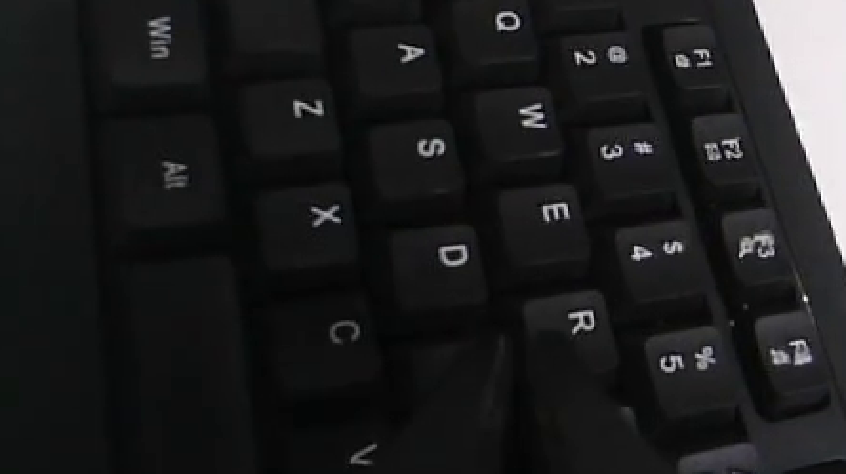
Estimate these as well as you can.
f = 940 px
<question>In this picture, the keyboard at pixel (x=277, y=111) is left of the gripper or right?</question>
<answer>left</answer>
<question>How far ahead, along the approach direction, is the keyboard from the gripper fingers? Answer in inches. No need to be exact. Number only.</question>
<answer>2</answer>
